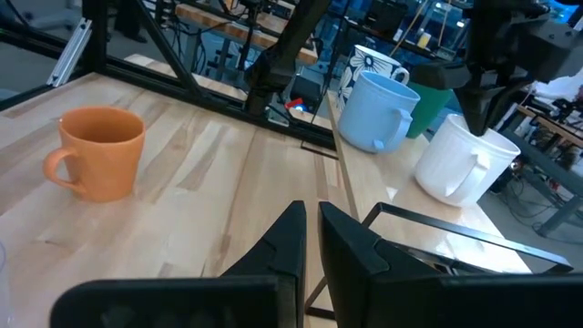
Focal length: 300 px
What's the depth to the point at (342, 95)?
50.2 cm.
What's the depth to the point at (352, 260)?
7.1 cm.
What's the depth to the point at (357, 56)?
46.6 cm.
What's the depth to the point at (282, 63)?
60.8 cm.
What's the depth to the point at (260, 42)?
158.6 cm.
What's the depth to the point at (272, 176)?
54.8 cm.
